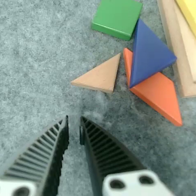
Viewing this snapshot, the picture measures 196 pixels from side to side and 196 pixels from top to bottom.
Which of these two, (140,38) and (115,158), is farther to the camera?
(140,38)

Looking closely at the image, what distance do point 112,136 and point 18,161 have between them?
0.169 feet

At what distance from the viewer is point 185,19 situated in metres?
0.160

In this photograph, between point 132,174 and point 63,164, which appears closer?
point 132,174

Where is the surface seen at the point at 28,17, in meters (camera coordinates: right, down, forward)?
(-0.066, -0.077, 0.173)

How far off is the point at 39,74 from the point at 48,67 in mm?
10

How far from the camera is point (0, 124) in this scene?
5.96 inches

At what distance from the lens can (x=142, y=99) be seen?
6.07 inches

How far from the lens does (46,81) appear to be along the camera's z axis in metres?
0.159

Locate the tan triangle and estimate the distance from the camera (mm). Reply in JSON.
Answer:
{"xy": [98, 77], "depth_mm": 147}

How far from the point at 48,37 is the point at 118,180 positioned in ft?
0.459

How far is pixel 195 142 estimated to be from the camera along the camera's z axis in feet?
0.480

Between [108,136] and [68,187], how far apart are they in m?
0.061

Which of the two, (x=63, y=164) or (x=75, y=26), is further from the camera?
(x=75, y=26)

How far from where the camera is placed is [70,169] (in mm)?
142

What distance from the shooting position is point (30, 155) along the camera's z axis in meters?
0.092

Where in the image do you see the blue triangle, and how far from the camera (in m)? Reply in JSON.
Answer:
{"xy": [149, 50], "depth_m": 0.149}

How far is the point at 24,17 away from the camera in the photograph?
17.3cm

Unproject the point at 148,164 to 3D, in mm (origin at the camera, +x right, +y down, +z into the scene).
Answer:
(38, 50, 143)
